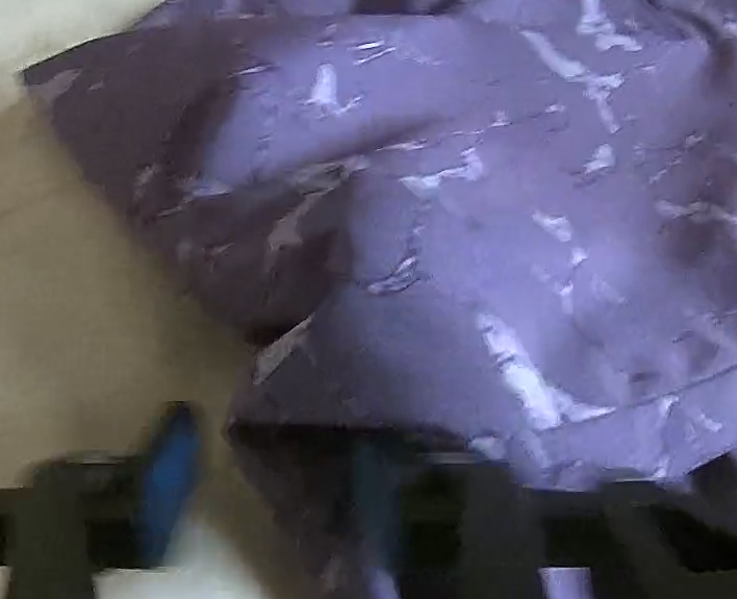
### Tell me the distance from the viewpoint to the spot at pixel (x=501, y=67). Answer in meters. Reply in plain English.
In camera coordinates, the spot at pixel (x=501, y=67) has a depth of 0.20 meters.

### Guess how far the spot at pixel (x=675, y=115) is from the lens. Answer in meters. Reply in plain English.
The camera sees the spot at pixel (x=675, y=115) at a depth of 0.23 meters.

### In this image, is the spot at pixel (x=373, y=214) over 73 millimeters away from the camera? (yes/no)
Yes

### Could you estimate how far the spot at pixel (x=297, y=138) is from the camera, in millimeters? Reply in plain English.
The camera is separated from the spot at pixel (x=297, y=138) by 164 millimeters.

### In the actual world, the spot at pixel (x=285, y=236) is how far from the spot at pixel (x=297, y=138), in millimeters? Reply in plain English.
The estimated distance from the spot at pixel (x=297, y=138) to the spot at pixel (x=285, y=236) is 34 millimeters.

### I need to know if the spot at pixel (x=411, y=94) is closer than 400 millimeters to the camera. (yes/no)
Yes

